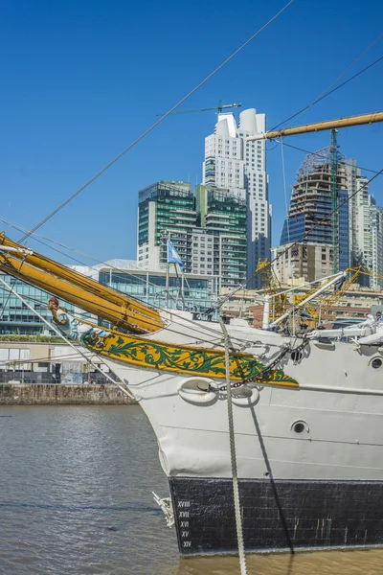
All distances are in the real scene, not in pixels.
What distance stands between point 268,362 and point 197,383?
1.38m

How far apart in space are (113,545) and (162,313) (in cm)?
485

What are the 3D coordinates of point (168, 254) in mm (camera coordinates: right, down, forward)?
(-740, -1087, 25141)

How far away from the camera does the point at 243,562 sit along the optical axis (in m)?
11.4

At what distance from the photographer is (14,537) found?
53.3 feet

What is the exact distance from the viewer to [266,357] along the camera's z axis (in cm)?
1427

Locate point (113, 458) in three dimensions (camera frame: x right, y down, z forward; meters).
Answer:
(-2.84, 6.22, 27.81)

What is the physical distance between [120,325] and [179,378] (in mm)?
1528

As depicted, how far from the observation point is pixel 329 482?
14.5 m

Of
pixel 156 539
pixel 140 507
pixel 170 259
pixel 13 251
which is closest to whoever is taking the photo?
pixel 13 251

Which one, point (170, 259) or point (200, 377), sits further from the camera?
point (170, 259)

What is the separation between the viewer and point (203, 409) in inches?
552

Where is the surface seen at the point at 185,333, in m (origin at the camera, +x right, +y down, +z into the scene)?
(-0.12, 0.85, 14.34)

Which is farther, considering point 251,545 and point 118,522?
point 118,522

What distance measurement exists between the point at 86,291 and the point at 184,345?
6.81 feet

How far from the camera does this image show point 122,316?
1439 cm

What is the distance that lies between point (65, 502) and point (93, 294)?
7.71m

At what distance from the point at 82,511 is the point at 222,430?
20.9 ft

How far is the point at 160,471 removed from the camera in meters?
24.8

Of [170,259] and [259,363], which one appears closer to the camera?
[259,363]

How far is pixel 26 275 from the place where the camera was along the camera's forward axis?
1367 centimetres

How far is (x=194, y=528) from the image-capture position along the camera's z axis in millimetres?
14109

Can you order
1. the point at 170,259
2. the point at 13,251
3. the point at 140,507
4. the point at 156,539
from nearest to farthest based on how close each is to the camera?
the point at 13,251, the point at 156,539, the point at 140,507, the point at 170,259
